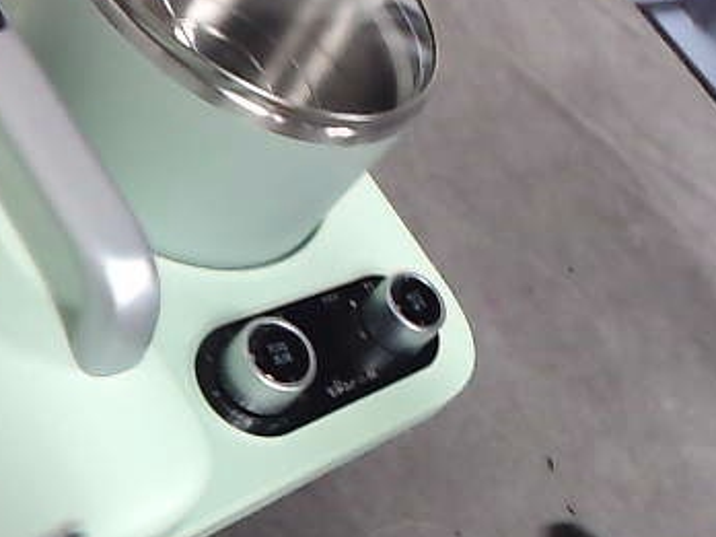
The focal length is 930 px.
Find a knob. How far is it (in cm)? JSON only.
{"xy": [268, 363], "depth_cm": 34.5}
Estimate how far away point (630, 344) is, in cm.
60.9
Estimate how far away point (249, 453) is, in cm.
34.2
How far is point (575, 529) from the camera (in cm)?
48.7
